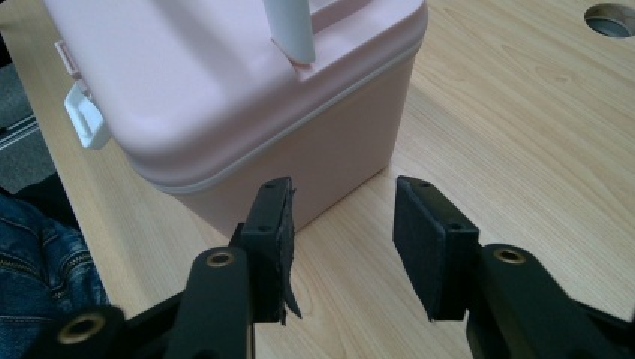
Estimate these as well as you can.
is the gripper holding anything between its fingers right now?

No, nothing between them

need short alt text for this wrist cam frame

Black gripper near a pink lidded box on a wooden table

i need the depth for the box @ 240,96
Report lengths in meters. Reply in plain English.

That's 0.121 meters.

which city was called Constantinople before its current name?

Istanbul

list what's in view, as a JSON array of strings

["pink lidded box", "white latch", "white handle", "light wood tabletop", "round hole in tabletop", "black gripper fingers", "blue denim"]

